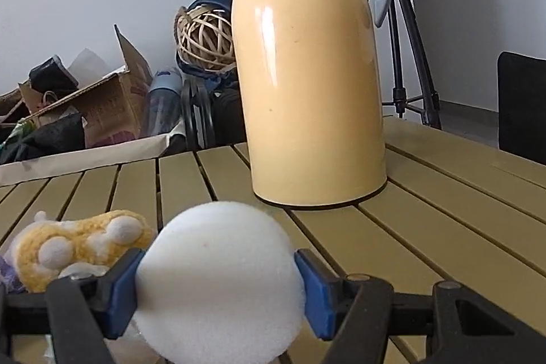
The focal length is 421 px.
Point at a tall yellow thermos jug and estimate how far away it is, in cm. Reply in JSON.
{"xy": [309, 68], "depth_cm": 34.8}
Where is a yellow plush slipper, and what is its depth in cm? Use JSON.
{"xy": [78, 252], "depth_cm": 26.4}
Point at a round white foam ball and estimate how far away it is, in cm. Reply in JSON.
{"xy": [219, 288], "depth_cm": 11.8}
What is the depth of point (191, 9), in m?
1.077
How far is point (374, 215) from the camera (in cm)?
34.4
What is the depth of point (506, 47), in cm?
186.8
